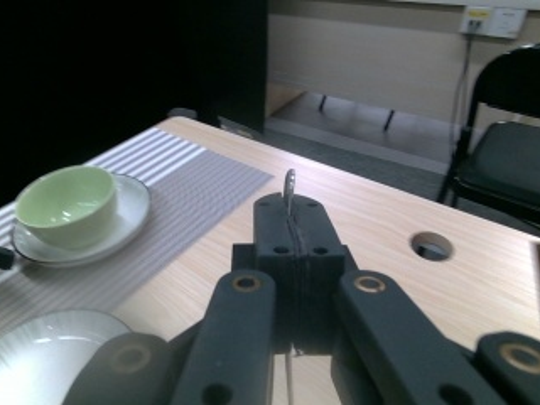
Which half, bottom or top, does the bowl at column 64, row 203 occupy after the frame is given a three-quarter turn clockwise? Answer: bottom
Would panning the wrist camera slightly right bring the white plate at column 48, row 255 nearer the image centre? Answer: no
